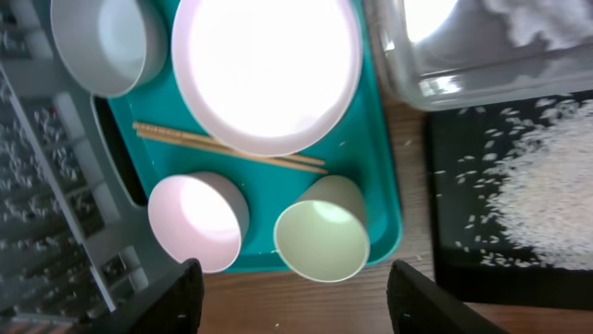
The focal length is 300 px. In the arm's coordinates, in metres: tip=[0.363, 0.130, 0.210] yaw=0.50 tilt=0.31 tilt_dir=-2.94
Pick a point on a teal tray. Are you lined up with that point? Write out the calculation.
Teal tray: at (355, 151)
Where the gripper would land: (360, 131)
Error right in the picture ≈ -0.003 m
Error up in the picture ≈ -0.020 m
Picture right, in the arm's axes = (cos(yaw), sin(yaw)) = (cos(0.50), sin(0.50)) = (0.878, 0.479)
Picture up, in the arm's axes = (-sin(yaw), cos(yaw)) = (-0.479, 0.878)
Move = error right × picture right + error up × picture up = -0.003 × (0.878, 0.479) + (-0.020) × (-0.479, 0.878) = (0.007, -0.019) m
Target = tip + move = (0.363, 0.130) + (0.007, -0.019) = (0.370, 0.111) m
Length of the move = √(0.007² + (-0.019)²) = 0.02025 m
Lined up (within 0.02 m)? 0.02025 ≥ 0.02, so no
